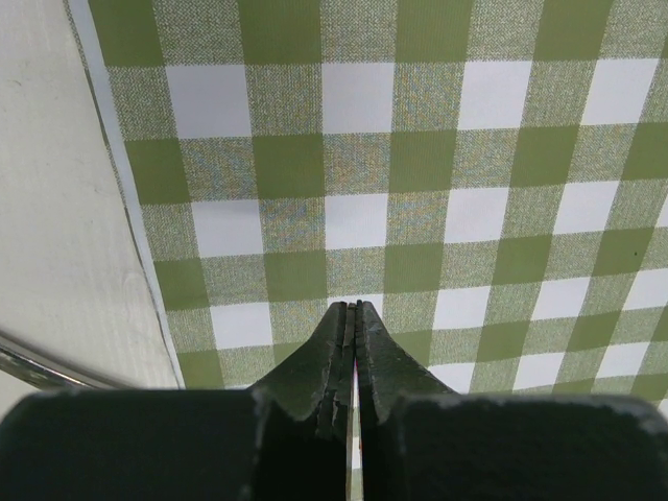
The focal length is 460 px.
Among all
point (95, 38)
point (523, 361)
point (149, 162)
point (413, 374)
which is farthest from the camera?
point (523, 361)

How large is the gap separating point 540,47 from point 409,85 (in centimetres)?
4.7

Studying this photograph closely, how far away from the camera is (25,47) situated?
0.14m

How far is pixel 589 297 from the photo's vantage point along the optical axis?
0.691 ft

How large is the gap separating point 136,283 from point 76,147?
5.8cm

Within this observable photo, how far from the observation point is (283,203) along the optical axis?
178 millimetres

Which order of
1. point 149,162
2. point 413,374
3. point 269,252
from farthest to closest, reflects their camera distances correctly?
1. point 269,252
2. point 149,162
3. point 413,374

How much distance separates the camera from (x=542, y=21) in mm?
148

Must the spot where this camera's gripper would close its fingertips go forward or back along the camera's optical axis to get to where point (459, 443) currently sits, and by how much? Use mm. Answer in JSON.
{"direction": "back", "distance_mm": 120}

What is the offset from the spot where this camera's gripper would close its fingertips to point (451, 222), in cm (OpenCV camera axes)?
(4.0, -2.8, 3.6)

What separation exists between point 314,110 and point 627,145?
126 millimetres

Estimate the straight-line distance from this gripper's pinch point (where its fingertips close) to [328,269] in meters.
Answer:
0.05

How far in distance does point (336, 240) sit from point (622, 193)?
0.405 feet

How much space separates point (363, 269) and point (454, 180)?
5.3 centimetres

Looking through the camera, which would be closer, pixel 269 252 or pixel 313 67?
pixel 313 67

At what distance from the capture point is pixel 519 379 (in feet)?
0.77

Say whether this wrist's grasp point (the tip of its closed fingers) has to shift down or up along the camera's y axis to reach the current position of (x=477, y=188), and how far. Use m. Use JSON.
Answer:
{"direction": "up", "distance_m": 0.042}

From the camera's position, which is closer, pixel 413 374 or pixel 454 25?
pixel 413 374

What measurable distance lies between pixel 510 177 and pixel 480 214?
0.02 m

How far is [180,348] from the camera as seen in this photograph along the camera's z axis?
20.8 centimetres

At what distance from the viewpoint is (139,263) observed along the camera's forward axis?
18.6 centimetres

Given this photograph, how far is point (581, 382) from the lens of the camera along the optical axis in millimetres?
242

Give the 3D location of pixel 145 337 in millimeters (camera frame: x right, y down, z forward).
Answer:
(-83, 38, 205)

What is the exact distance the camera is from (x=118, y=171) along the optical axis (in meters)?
0.17

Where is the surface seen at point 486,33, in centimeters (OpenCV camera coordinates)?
(5.3, -7.4, 14.9)

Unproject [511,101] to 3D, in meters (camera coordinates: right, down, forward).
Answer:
(0.066, -0.055, 0.161)

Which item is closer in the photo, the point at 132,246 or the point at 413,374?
the point at 413,374
